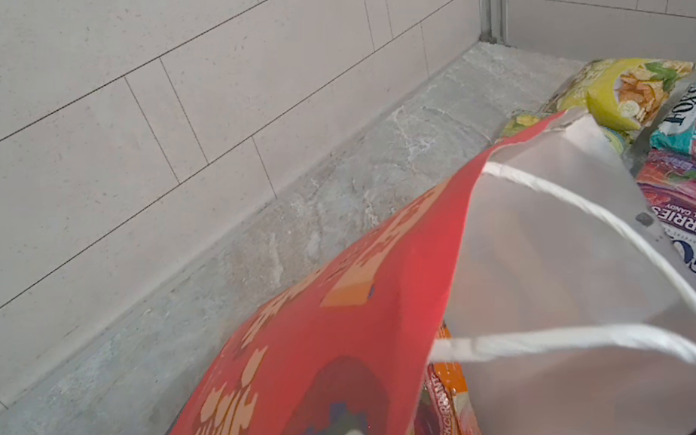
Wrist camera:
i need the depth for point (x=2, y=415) 498 mm
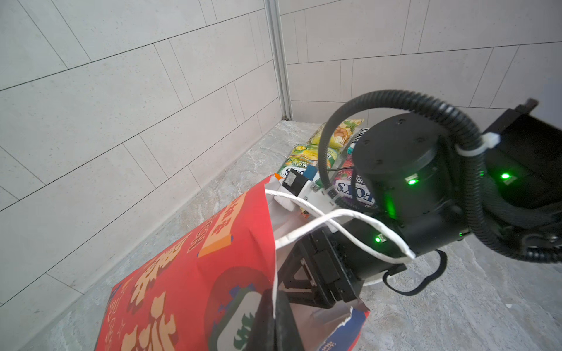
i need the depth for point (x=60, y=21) 314 mm
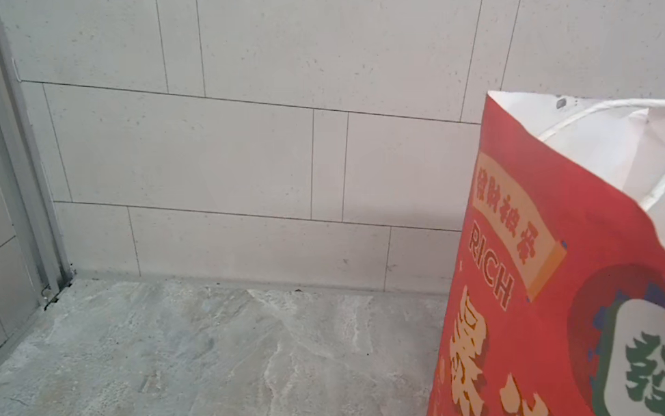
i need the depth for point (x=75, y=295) 531 mm
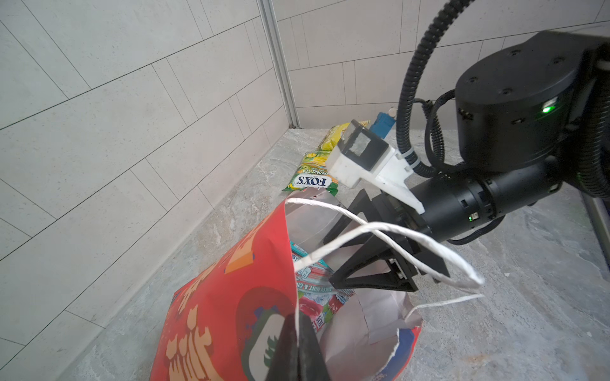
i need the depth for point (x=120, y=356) 374 mm
